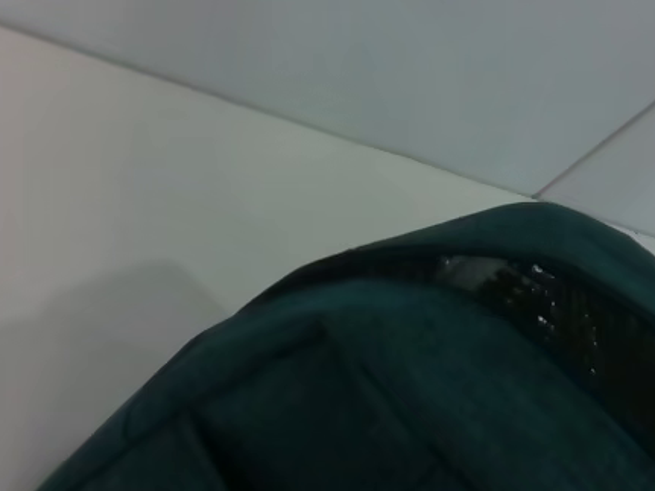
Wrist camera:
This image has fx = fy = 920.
How much more depth does the spot at 535,110 have than the spot at 82,307?
Answer: 13 centimeters.
i need the depth for the spot at 56,275
Answer: 35 centimeters.
What distance separates the spot at 271,82 from the camera?
Answer: 44 centimeters.
Based on this photo, what's the distance between the spot at 82,307 and the spot at 535,110?
Answer: 26 centimeters.
